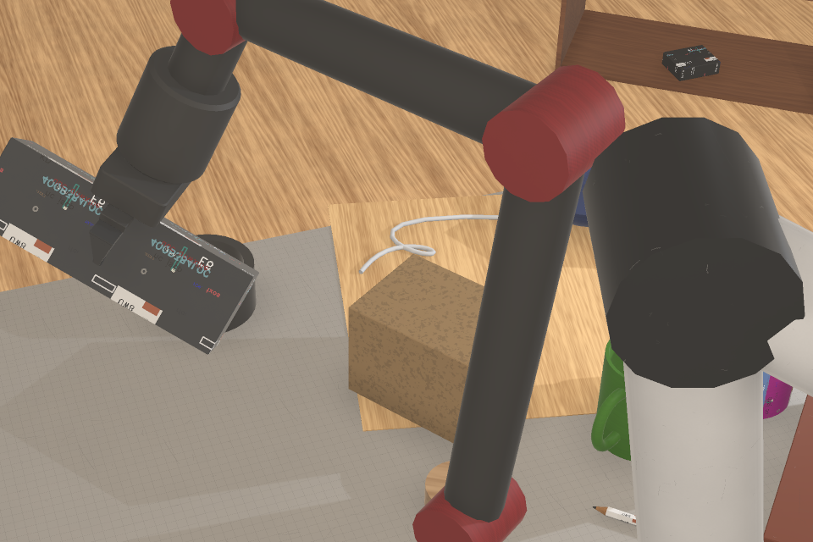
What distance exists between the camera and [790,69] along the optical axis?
3123 mm

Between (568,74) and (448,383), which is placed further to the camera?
(448,383)

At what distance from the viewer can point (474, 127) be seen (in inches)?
35.38

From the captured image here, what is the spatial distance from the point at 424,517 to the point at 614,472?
0.892 feet

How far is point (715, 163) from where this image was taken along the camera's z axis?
704mm

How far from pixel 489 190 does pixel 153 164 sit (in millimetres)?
1696

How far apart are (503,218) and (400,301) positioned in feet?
1.393

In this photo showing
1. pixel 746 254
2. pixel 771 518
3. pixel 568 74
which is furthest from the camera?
pixel 771 518

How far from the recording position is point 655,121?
0.735 m

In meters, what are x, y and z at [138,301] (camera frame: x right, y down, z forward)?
(-0.207, 0.024, 1.178)

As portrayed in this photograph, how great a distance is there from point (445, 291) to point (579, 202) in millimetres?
322

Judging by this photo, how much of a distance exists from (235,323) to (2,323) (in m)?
0.222

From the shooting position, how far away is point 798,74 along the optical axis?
10.197ft

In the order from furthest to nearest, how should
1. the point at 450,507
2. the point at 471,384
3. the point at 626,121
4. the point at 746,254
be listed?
1. the point at 626,121
2. the point at 450,507
3. the point at 471,384
4. the point at 746,254

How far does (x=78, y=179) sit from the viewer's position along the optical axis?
117.2cm

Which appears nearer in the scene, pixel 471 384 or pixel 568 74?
pixel 568 74

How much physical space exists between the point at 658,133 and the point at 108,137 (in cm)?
227.1

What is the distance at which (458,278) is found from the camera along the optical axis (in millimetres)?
1360

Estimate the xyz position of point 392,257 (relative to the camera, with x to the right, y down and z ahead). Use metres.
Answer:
(-0.014, -0.014, 1.541)

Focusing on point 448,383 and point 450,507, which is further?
point 448,383

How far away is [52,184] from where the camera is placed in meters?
1.171

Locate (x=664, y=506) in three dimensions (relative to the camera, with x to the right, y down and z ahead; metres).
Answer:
(0.134, 0.123, 0.796)

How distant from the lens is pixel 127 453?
4.320 ft
